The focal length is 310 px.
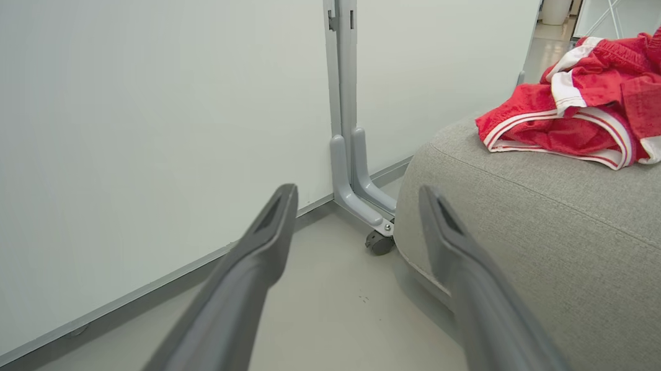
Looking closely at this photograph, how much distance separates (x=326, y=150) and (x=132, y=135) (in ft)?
1.262

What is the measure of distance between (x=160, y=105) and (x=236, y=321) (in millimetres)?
499

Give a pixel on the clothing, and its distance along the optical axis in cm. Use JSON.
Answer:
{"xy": [604, 101], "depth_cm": 31.7}

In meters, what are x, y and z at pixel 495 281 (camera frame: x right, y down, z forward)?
(0.038, 0.022, 0.068)

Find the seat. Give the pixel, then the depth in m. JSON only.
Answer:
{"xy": [572, 243], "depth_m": 0.308}

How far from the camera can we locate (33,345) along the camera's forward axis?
49.7 cm

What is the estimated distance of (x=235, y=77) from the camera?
526 millimetres

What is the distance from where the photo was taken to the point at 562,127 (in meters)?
0.357

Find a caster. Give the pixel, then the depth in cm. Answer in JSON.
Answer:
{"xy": [381, 241], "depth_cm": 68.8}

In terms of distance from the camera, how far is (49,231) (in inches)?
17.76

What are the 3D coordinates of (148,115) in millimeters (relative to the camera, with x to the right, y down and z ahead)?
(-274, -106, 470)

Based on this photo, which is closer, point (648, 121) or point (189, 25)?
point (648, 121)

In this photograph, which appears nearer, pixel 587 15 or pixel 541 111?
pixel 541 111

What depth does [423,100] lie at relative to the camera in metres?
0.870

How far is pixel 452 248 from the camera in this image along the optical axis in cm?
7.9

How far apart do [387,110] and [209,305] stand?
0.784m

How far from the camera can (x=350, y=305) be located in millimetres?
602

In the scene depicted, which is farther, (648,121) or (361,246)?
(361,246)

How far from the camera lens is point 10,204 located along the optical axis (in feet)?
1.344

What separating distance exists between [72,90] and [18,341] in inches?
16.12
